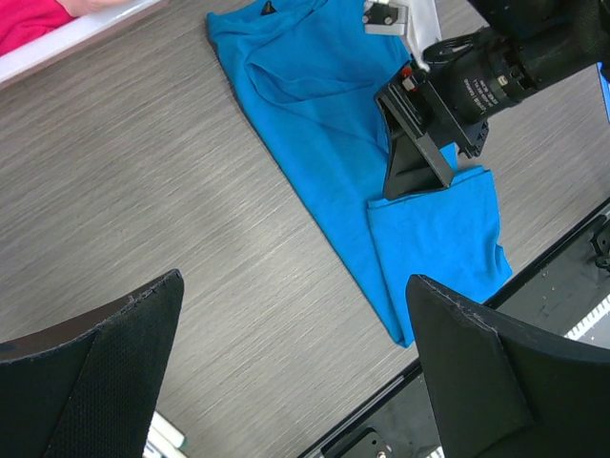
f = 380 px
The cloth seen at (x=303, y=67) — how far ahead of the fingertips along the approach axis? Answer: ~311 millimetres.
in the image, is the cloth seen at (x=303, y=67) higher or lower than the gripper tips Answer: Higher.
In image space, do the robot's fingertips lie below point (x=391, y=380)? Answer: No.
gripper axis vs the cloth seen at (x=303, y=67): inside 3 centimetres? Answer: No.
